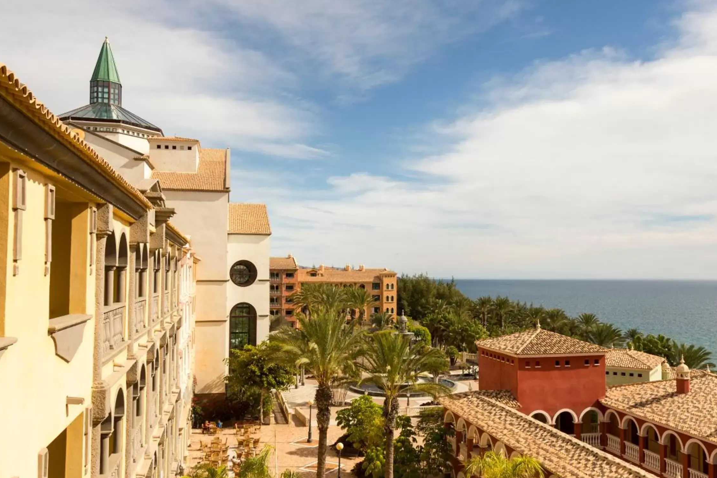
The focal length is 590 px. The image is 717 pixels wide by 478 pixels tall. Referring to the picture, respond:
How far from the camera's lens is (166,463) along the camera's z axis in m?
17.9

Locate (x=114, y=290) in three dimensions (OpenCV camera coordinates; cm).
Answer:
(-433, 93, 1075)

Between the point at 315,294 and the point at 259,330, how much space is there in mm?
21743

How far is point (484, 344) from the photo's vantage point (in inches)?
1201

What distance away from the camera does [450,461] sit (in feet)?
89.3

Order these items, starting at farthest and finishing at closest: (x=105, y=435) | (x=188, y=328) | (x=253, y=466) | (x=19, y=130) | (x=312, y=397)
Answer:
1. (x=312, y=397)
2. (x=188, y=328)
3. (x=253, y=466)
4. (x=105, y=435)
5. (x=19, y=130)

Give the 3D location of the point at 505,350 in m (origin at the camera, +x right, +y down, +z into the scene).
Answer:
(7.27, 5.48, 28.44)

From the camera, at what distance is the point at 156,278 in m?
14.9

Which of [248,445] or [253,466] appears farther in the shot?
[248,445]

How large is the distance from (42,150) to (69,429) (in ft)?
12.7

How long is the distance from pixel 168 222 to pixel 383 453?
1723cm

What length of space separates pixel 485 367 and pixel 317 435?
44.5ft

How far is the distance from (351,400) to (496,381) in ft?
51.3

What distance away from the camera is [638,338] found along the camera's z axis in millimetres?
52700

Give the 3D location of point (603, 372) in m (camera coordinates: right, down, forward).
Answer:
(12.21, 6.68, 28.42)

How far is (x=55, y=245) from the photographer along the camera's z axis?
794 cm

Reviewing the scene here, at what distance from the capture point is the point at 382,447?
92.8 feet

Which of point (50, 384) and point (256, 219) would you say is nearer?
point (50, 384)

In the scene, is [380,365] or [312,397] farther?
[312,397]

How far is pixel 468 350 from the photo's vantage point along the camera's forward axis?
66.2 meters

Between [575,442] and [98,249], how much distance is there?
58.7ft

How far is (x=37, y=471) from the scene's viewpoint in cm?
599

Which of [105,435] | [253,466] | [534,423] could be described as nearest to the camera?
[105,435]
